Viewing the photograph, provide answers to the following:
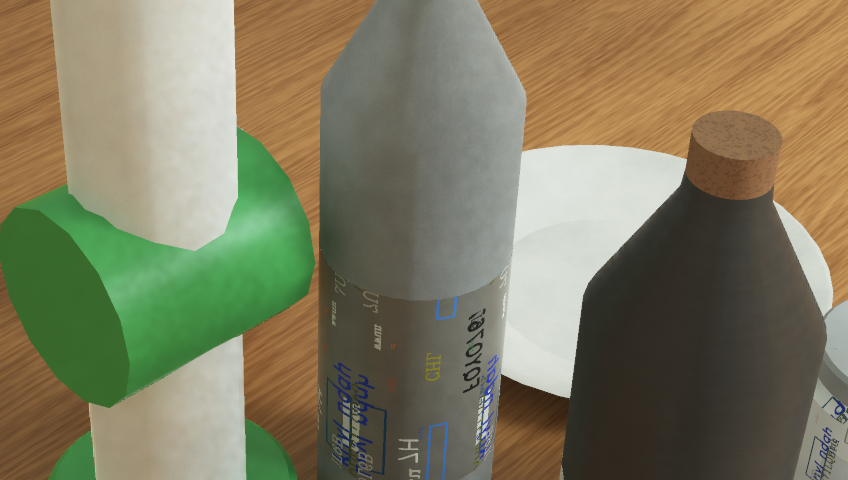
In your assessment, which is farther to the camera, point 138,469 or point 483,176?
point 138,469

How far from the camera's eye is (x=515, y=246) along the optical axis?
1025 mm

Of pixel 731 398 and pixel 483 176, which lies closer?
pixel 731 398

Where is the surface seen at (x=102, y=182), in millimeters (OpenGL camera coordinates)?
(-126, 23, -669)

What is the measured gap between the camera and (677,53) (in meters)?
1.225

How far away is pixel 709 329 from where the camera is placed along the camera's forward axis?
22.69 inches

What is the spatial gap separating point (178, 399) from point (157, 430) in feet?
0.066

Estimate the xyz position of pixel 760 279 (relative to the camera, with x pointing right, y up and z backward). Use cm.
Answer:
(11.3, -1.3, -57.6)

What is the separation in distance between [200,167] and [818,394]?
0.298m

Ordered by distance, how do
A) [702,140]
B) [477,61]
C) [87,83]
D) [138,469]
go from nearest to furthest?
[702,140], [87,83], [477,61], [138,469]

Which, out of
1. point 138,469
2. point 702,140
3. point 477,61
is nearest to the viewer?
point 702,140

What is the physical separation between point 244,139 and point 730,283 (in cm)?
24.4

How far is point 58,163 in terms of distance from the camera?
42.55 inches

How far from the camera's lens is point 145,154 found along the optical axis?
656 millimetres

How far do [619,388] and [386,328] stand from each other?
177mm

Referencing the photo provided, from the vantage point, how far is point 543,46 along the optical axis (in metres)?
1.225

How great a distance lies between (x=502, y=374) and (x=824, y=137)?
337mm

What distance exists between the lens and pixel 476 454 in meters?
0.815

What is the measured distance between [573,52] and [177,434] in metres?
0.564

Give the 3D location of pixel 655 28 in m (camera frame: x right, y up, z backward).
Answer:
(0.170, 0.155, -1.253)

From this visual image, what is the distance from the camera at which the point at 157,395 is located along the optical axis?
28.80 inches

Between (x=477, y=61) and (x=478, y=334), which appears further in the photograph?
(x=478, y=334)

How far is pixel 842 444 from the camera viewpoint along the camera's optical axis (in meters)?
0.759
